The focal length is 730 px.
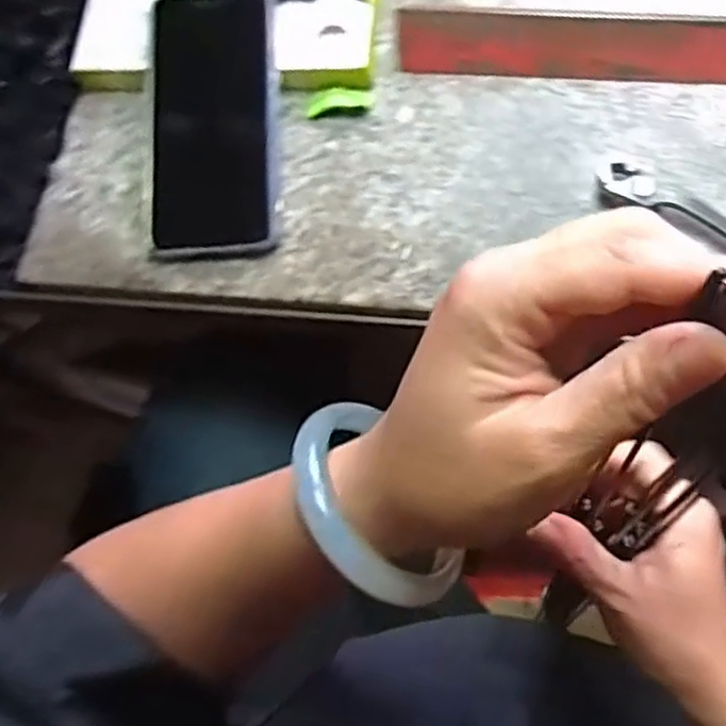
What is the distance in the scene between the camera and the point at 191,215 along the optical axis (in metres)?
0.450

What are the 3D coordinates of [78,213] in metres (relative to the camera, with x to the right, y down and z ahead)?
(-0.156, -0.092, 0.486)

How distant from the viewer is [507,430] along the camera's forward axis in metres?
0.177

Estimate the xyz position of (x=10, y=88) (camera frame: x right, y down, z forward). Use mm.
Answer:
(-215, -182, 539)

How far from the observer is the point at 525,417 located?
0.177 meters

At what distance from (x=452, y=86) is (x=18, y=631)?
1.130 ft

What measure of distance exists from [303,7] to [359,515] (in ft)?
1.180

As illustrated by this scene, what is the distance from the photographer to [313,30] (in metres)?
0.452

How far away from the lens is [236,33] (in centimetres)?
45.5

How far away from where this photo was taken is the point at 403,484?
0.199 meters

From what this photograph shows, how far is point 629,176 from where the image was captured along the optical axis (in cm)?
37.8

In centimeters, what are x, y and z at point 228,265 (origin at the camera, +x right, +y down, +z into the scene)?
(-6.8, -5.8, 44.8)

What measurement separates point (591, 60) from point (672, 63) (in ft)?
0.166

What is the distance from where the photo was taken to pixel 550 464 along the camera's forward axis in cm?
17.3

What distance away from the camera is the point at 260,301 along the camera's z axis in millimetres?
440
